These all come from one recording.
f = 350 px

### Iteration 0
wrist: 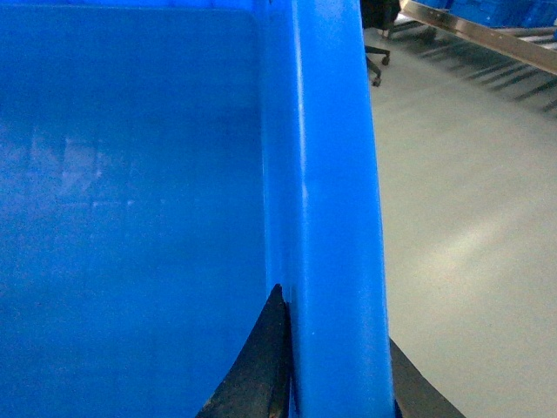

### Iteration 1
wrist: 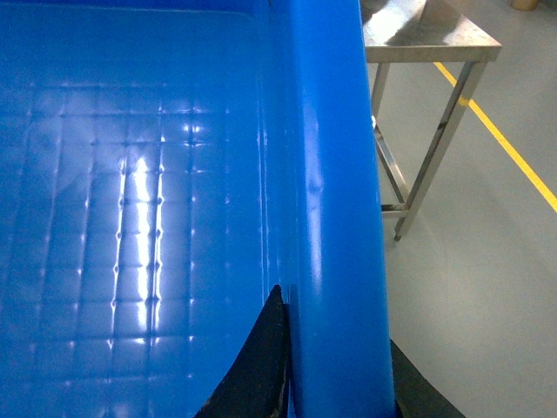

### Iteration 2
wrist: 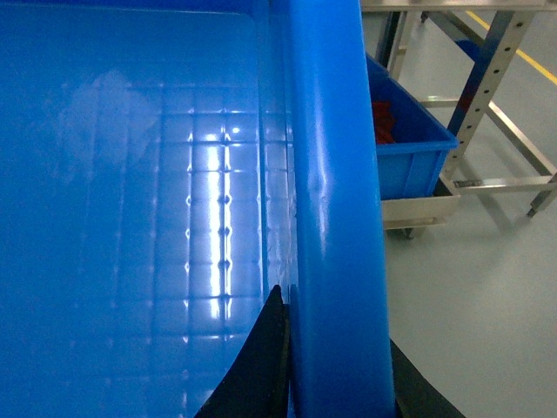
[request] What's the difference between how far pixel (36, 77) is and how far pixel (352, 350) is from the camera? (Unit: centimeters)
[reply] 17.6 cm.
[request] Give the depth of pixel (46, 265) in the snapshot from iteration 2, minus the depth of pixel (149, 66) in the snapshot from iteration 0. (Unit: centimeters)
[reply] -3.2 cm.
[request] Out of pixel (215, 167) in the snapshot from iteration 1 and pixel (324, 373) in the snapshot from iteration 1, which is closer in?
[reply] Pixel (324, 373) in the snapshot from iteration 1.
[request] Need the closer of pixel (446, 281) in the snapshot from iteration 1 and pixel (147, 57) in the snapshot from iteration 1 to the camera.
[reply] Pixel (147, 57) in the snapshot from iteration 1.
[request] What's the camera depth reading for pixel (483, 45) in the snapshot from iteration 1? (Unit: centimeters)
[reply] 87.8 cm.
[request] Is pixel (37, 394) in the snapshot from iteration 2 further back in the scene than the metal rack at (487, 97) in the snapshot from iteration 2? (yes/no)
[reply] No.
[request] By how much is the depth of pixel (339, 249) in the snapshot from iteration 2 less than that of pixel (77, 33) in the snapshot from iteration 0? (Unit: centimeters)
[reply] 18.1 cm.
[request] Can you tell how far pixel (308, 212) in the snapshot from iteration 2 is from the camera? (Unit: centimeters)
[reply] 6.9 cm.
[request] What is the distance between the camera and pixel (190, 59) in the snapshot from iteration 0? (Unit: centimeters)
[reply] 24.7 cm.
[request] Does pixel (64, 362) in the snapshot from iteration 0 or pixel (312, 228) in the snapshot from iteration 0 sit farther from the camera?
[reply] Pixel (64, 362) in the snapshot from iteration 0.
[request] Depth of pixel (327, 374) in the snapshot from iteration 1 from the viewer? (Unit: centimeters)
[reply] 6.3 cm.
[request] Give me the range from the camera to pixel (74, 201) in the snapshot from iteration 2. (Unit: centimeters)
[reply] 22.3 cm.
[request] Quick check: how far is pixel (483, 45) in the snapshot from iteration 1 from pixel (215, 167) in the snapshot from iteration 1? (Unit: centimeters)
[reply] 93.6 cm.
